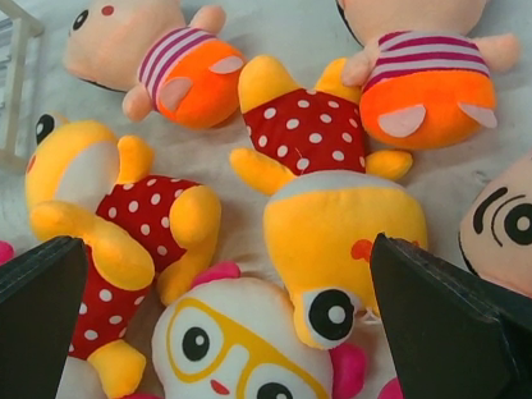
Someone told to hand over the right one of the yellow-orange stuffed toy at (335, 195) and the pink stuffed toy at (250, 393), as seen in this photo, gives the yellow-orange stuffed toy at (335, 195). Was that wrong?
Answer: No.
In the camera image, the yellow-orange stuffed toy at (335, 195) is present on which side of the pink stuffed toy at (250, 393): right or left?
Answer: Right.
